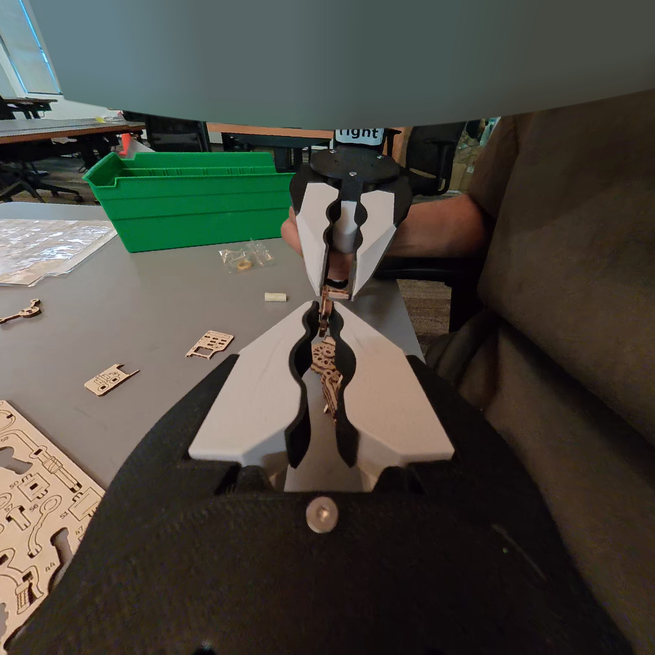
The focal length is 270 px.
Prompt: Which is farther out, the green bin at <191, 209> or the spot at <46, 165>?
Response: The spot at <46, 165>, it's more distant.

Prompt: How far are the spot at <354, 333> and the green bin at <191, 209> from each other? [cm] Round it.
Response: Around 40 cm, point to point.

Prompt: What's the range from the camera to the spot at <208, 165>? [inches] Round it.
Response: Estimated at 21 in.

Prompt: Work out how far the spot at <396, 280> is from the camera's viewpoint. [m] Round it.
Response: Approximately 0.39 m.

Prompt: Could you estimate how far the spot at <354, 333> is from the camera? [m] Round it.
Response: Roughly 0.11 m.

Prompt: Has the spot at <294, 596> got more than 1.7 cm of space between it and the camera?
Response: Yes

